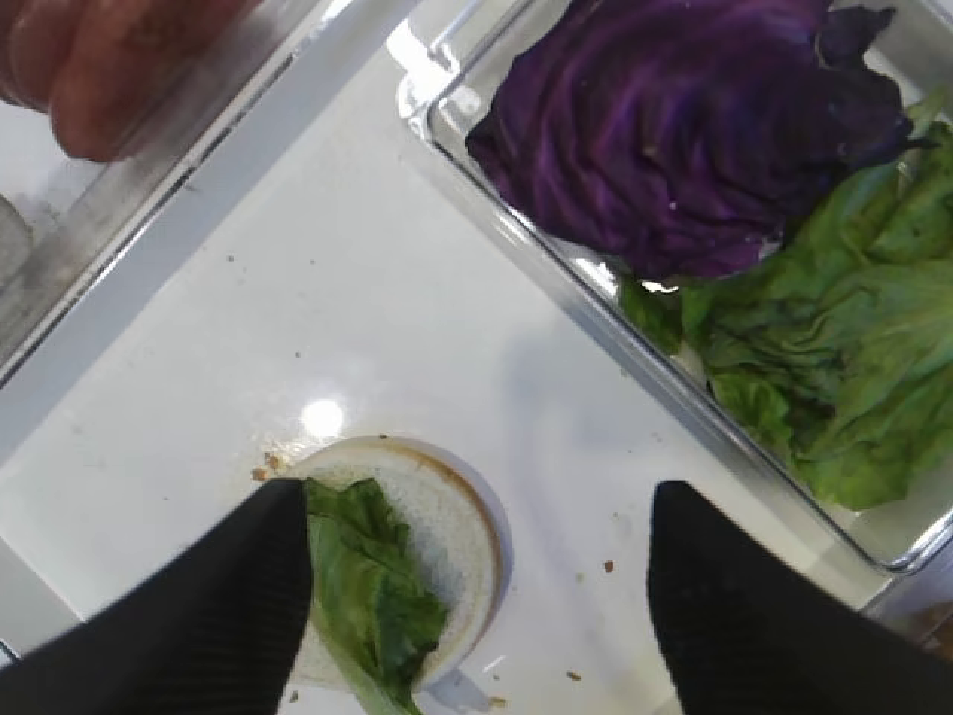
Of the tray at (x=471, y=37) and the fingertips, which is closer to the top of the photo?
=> the tray at (x=471, y=37)
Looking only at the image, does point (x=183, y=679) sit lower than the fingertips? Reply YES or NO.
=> YES
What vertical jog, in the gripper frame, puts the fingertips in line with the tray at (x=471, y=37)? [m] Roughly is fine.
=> up: 0.08 meters
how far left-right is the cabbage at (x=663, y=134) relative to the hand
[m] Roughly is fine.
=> right: 0.05 meters
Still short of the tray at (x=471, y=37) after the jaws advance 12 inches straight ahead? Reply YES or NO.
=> NO
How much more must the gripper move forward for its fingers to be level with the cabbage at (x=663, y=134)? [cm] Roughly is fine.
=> 11 centimeters
